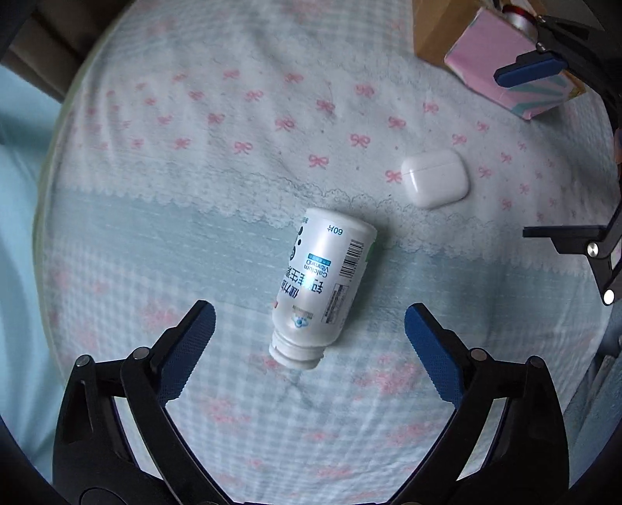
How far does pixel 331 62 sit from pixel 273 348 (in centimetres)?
25.3

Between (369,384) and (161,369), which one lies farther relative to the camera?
(369,384)

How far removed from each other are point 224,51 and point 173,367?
0.926 ft

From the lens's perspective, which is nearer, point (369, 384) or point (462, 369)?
point (462, 369)

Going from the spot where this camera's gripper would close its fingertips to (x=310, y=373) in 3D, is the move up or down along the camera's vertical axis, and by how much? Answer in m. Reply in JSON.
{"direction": "down", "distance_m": 0.083}

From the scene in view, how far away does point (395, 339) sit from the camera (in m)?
0.186

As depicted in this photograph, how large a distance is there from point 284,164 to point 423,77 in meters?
0.162

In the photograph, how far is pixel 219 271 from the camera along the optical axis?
195mm

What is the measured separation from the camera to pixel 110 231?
204 mm

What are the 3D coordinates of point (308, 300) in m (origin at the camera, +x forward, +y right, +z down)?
(0.151, -0.001, 0.037)

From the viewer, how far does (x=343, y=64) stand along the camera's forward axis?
177 mm

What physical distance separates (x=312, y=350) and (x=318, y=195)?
0.383 feet

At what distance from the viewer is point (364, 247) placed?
0.501 ft

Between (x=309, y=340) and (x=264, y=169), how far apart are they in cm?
13.6

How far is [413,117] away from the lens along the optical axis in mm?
176

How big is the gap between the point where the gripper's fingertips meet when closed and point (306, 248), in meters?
0.040

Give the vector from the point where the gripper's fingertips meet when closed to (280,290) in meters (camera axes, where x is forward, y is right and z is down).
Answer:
(0.034, -0.021, -0.002)

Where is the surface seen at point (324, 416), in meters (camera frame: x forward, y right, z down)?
(0.195, 0.014, 0.174)

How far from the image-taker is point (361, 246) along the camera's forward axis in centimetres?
15.1

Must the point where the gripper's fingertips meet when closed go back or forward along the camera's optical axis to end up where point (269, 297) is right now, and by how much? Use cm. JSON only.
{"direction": "forward", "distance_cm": 6.3}

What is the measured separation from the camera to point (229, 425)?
0.203 m

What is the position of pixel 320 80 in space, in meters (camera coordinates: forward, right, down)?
(0.180, 0.008, -0.146)

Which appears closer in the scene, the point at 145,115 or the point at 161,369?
the point at 161,369

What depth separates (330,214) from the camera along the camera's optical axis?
15.2cm

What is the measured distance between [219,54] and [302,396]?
0.362 metres
